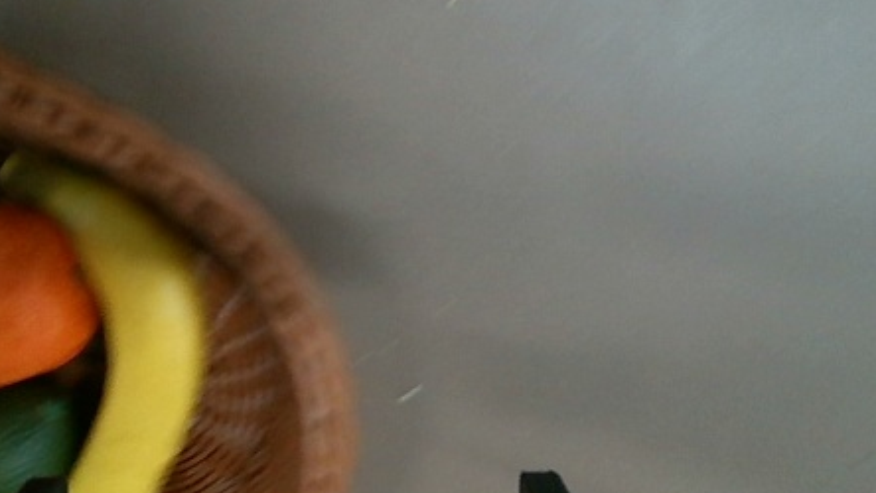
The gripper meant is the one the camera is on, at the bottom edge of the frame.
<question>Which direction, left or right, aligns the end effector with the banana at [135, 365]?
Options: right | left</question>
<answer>left</answer>
